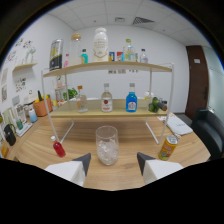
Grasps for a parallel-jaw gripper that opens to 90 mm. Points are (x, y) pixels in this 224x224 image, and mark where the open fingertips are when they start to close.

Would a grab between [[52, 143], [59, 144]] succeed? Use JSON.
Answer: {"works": true}

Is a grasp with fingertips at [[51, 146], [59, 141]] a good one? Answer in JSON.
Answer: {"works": true}

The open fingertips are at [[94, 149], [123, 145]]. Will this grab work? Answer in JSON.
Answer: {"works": false, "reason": "slips"}

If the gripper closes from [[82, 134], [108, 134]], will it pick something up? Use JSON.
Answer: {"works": false, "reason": "finger_hits_object"}

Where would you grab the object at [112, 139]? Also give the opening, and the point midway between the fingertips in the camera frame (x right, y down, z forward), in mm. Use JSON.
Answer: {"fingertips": [[92, 140], [121, 139]], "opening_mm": 86, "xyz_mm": [-14, 82, 249]}

